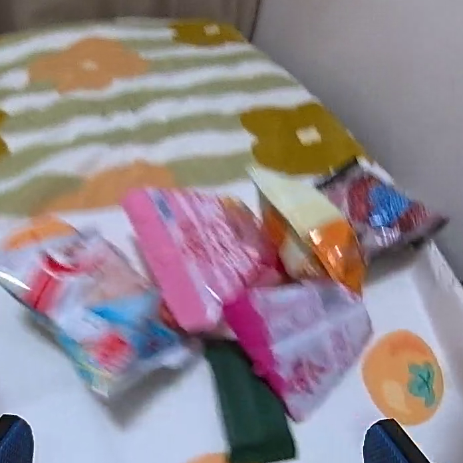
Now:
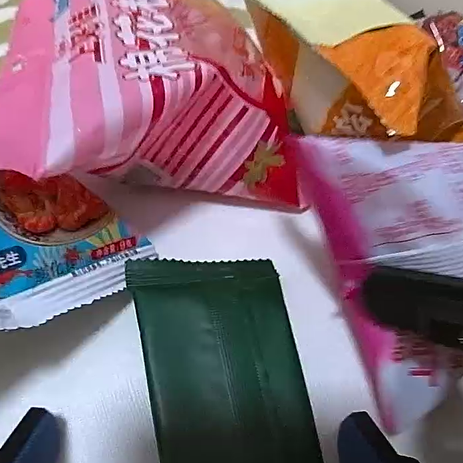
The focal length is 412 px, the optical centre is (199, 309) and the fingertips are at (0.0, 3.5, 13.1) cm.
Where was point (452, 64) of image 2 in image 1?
[361, 218]
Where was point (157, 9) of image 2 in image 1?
[221, 220]
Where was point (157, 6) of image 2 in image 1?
[220, 217]
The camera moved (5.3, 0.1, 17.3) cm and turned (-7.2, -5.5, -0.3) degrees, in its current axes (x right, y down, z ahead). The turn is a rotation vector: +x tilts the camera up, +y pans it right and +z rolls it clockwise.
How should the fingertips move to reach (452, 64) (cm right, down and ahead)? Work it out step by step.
Same point in image 1: (361, 218)
Lens distortion: too large to triangulate
Estimated depth ≈ 14.1 cm
Right of the camera ≈ 12.0 cm
Down from the camera ≈ -11.6 cm
From the fingertips = (right, down, depth) - fingertips = (12.0, -11.6, 14.1) - (0.0, 3.5, 13.1) = (12.0, -15.1, 1.0) cm
If I closed now, would that point be between the fingertips? no
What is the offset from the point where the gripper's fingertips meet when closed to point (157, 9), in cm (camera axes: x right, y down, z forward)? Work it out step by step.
Same point in image 1: (221, 220)
Lens distortion: too large to triangulate
Estimated depth ≈ 11.7 cm
Right of the camera ≈ -1.5 cm
Down from the camera ≈ -10.6 cm
From the fingertips = (right, down, depth) - fingertips = (-1.5, -10.6, 11.7) - (0.0, 3.5, 13.1) = (-1.5, -14.1, -1.4) cm
If I closed now, would that point be between the fingertips? no
